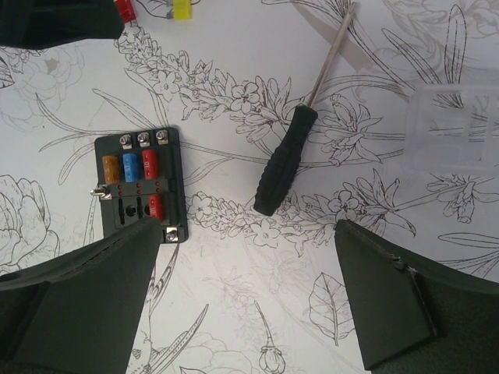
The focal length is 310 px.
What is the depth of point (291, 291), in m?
0.21
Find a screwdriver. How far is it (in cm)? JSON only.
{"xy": [277, 177], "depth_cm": 19.4}
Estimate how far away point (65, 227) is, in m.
0.25
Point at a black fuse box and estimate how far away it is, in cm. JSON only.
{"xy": [139, 164], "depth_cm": 21.1}
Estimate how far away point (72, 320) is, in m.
0.07
